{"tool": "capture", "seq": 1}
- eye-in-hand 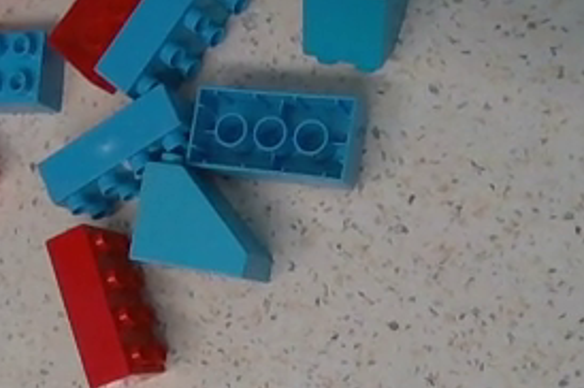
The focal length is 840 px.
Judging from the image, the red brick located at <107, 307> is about 6.3 centimetres long.
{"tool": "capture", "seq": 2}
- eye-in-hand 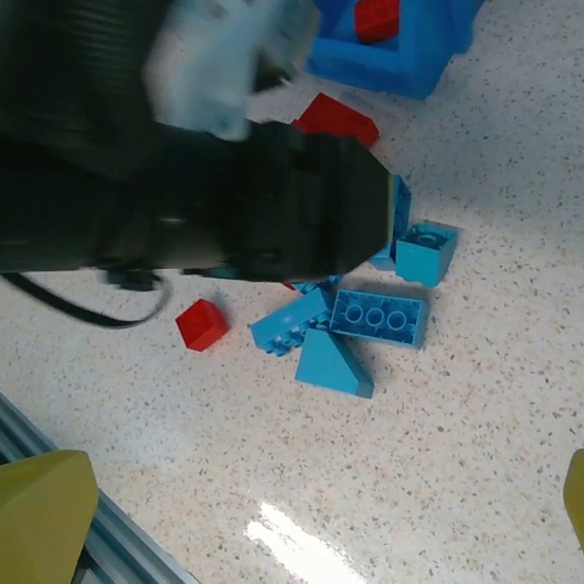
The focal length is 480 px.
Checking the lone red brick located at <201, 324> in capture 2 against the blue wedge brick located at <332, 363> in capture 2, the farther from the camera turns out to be the lone red brick.
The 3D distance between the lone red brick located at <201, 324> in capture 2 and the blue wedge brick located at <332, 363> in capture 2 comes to 12.9 centimetres.
